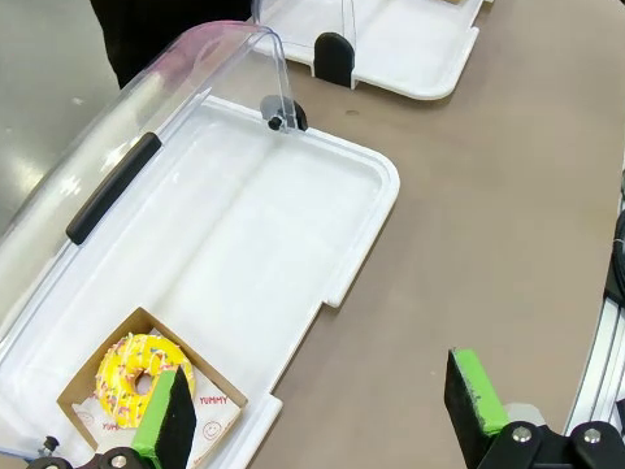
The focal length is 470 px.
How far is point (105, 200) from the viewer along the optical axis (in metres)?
0.289

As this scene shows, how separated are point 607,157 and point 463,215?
0.237 metres

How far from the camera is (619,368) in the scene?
1.754 ft

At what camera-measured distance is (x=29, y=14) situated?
2.377 metres

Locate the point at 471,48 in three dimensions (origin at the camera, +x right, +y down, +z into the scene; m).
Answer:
(0.221, -0.256, 0.593)

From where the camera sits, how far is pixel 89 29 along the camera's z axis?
2198mm

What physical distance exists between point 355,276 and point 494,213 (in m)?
0.173

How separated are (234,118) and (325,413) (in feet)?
1.183

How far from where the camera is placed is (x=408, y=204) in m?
0.505

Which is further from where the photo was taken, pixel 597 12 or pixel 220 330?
pixel 597 12

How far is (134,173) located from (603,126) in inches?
23.23

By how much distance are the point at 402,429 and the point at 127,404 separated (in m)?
0.245

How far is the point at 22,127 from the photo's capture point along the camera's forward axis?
1.867 metres

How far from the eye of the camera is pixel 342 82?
0.595m

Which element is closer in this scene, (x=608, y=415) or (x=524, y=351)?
(x=524, y=351)

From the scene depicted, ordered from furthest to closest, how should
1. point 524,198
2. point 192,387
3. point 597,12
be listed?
point 597,12
point 524,198
point 192,387

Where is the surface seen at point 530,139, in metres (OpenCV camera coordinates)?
(0.277, -0.119, 0.544)

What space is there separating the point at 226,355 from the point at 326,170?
23.0 cm

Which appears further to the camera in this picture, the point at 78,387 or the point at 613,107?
the point at 613,107

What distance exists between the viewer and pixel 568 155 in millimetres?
530

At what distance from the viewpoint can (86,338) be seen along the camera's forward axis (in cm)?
44.1

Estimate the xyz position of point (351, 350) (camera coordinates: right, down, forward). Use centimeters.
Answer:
(3.7, 10.9, 43.2)

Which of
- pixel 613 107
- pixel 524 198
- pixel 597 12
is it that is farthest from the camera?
pixel 597 12
